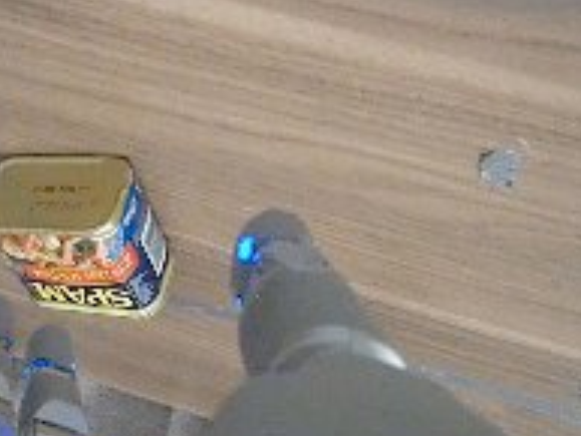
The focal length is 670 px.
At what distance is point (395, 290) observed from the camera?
430 millimetres

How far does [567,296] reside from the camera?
0.406m

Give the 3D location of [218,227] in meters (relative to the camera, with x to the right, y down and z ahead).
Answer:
(-0.045, 0.005, 0.403)

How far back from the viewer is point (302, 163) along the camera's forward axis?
34.9cm

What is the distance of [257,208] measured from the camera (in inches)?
15.05

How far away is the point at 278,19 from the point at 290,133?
63mm

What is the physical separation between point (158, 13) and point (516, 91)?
0.143m

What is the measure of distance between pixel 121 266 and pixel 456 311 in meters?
0.204

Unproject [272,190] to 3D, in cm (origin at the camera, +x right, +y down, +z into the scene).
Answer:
(-1.3, -1.3, 36.7)

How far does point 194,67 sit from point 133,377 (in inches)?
16.42

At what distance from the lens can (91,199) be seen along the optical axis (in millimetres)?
347

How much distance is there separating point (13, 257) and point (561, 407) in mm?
385

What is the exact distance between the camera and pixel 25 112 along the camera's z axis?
1.129 feet

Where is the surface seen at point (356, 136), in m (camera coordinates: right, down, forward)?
(0.026, -0.033, 0.329)

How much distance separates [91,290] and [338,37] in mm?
190

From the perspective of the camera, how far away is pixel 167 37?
0.961ft

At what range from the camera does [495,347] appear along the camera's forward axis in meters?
0.463

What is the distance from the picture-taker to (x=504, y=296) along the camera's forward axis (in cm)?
41.6
